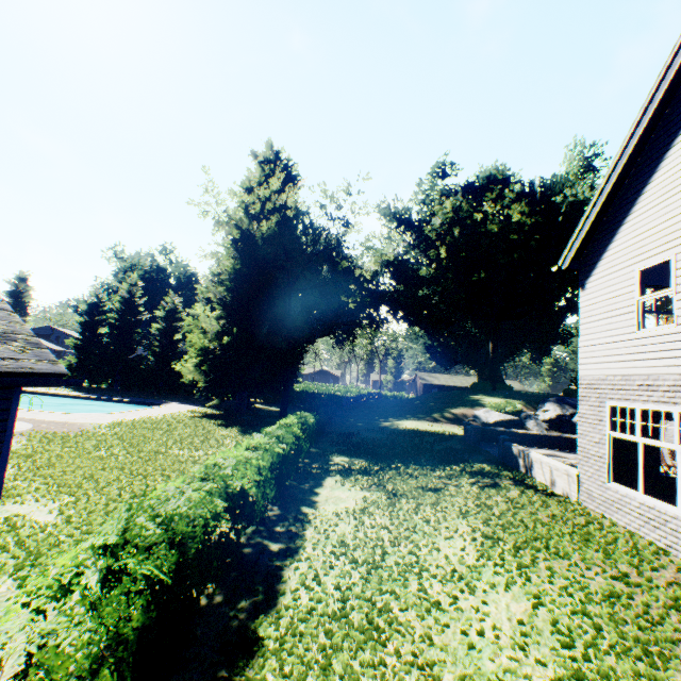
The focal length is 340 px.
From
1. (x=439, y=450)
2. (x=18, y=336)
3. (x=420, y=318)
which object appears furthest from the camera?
(x=420, y=318)

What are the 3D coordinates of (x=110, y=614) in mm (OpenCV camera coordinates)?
(-2157, 2565, 3188)

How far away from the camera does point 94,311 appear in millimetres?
41594

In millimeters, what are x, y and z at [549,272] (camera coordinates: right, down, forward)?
(25330, -8186, 41250)

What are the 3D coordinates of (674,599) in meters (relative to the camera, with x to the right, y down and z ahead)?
(4.86, 3.77, 4.96)

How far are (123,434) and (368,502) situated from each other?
44.0ft

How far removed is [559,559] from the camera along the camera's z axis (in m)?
6.21

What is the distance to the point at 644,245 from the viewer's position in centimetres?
795

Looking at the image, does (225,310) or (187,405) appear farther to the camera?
(187,405)

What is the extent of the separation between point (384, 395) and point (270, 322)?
123 ft

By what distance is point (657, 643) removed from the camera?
4180 millimetres

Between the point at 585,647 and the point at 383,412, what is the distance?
34.8m

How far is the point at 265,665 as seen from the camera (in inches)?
164

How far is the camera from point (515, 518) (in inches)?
305

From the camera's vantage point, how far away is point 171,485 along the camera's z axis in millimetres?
5809

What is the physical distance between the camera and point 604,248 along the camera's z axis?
9.27 m

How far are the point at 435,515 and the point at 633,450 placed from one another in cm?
598

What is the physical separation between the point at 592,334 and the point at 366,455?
36.2 feet

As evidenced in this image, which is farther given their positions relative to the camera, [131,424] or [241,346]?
[241,346]

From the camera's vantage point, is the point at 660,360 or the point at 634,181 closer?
the point at 660,360

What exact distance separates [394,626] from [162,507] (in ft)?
12.1

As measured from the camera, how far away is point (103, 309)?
41844 mm

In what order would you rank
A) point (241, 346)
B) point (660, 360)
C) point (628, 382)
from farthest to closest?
point (241, 346), point (628, 382), point (660, 360)
